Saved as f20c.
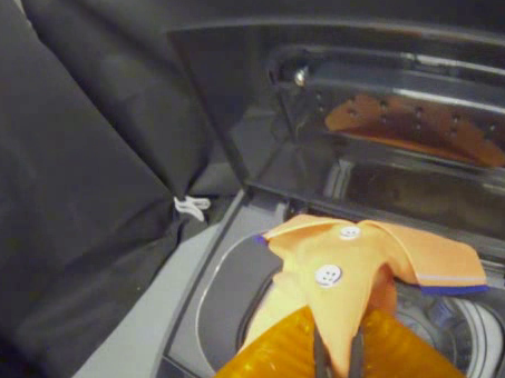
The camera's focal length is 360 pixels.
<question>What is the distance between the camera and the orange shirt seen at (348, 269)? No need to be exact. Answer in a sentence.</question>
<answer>From where the picture was taken, the orange shirt seen at (348, 269) is about 14 cm away.</answer>
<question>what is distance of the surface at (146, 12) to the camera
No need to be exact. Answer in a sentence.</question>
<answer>The z-distance from the camera to the surface at (146, 12) is 61 cm.</answer>
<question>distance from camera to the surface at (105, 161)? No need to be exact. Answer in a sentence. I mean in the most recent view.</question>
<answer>From where the picture was taken, the surface at (105, 161) is about 97 cm away.</answer>
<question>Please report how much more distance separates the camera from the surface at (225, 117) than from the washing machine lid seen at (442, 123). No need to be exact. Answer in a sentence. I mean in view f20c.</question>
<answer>With the washing machine lid seen at (442, 123) set to zero depth, the surface at (225, 117) sits at 12 cm.</answer>
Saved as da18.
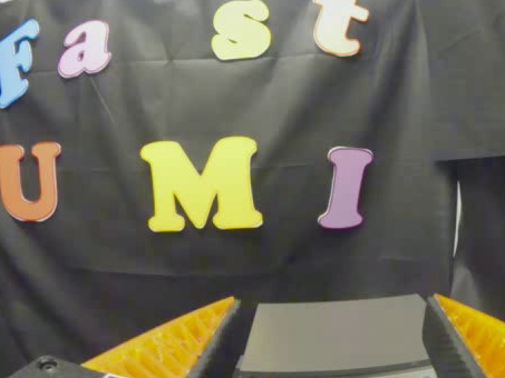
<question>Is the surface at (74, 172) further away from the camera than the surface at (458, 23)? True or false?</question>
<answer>true</answer>
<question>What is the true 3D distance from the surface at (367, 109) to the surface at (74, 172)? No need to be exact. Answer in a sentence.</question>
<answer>The Euclidean distance from the surface at (367, 109) to the surface at (74, 172) measures 100 cm.</answer>
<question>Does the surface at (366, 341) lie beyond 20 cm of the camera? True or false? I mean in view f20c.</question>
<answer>false</answer>
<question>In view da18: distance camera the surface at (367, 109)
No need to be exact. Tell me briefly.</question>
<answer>The depth at the surface at (367, 109) is 106 cm.</answer>
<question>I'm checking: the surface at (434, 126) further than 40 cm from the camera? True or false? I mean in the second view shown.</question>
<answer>true</answer>
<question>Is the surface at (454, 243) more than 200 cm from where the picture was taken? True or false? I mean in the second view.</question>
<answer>false</answer>
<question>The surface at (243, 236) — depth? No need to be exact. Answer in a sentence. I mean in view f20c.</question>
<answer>Seen from the camera, the surface at (243, 236) lies at a depth of 37 cm.</answer>
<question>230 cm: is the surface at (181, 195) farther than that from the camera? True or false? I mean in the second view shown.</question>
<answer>false</answer>
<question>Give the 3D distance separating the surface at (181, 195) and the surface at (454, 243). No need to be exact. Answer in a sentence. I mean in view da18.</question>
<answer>The straight-line distance between the surface at (181, 195) and the surface at (454, 243) is 87 cm.</answer>
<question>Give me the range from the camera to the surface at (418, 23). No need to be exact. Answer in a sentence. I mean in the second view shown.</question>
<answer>The estimated depth of the surface at (418, 23) from the camera is 101 cm.</answer>
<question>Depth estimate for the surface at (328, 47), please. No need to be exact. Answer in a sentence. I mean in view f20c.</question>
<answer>The camera is separated from the surface at (328, 47) by 18 cm.</answer>
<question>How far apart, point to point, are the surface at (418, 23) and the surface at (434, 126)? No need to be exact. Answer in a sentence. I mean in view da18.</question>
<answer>The straight-line distance between the surface at (418, 23) and the surface at (434, 126) is 44 cm.</answer>
